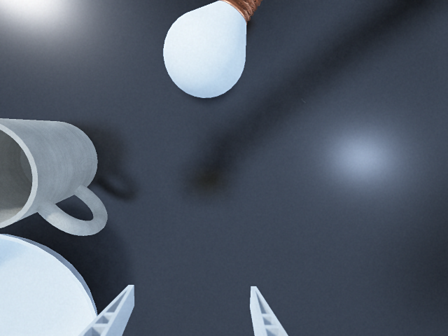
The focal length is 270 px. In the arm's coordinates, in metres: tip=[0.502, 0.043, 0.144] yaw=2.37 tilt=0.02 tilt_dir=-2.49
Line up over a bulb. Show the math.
Bulb: pixel (208, 47)
Spot straight below the gripper: (202, 226)
Offset right in the image: about 0.005 m
Offset up in the image: about 0.139 m
Image right, in the arm's axes = (cos(yaw), sin(yaw)) = (cos(2.37), sin(2.37)) = (-0.717, 0.697)
Image up, in the arm's axes = (-sin(yaw), cos(yaw)) = (-0.697, -0.717)
Move = offset right * image right + offset up * image up = 0.005 * (-0.717, 0.697) + 0.139 * (-0.697, -0.717) = (-0.100, -0.096) m
Target = tip + move = (0.502, 0.043) + (-0.100, -0.096) = (0.402, -0.053) m
Distance to move = sqrt((-0.100)^2 + (-0.096)^2) = 0.139 m
Lined up before moving (within 0.02 m)? 0.139 >= 0.02, so no
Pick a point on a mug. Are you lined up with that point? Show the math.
Mug: pixel (53, 173)
Spot straight below the gripper: (202, 226)
Offset right in the image: about -0.091 m
Offset up in the image: about 0.056 m
Image right, in the arm's axes = (cos(yaw), sin(yaw)) = (cos(2.37), sin(2.37)) = (-0.717, 0.697)
Image up, in the arm's axes = (-sin(yaw), cos(yaw)) = (-0.697, -0.717)
Move = offset right * image right + offset up * image up = -0.091 * (-0.717, 0.697) + 0.056 * (-0.697, -0.717) = (0.026, -0.104) m
Target = tip + move = (0.502, 0.043) + (0.026, -0.104) = (0.528, -0.061) m
Distance to move = sqrt(0.026^2 + (-0.104)^2) = 0.107 m
Lined up (within 0.02 m)? 0.107 >= 0.02, so no
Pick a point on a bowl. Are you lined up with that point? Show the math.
Bowl: pixel (40, 291)
Spot straight below the gripper: (202, 226)
Offset right in the image: about -0.143 m
Offset up in the image: about -0.062 m
Image right, in the arm's axes = (cos(yaw), sin(yaw)) = (cos(2.37), sin(2.37)) = (-0.717, 0.697)
Image up, in the arm's axes = (-sin(yaw), cos(yaw)) = (-0.697, -0.717)
Move = offset right * image right + offset up * image up = -0.143 * (-0.717, 0.697) + (-0.062) * (-0.697, -0.717) = (0.146, -0.055) m
Target = tip + move = (0.502, 0.043) + (0.146, -0.055) = (0.648, -0.012) m
Distance to move = sqrt(0.146^2 + (-0.055)^2) = 0.156 m
Lined up (within 0.02 m)? 0.156 >= 0.02, so no
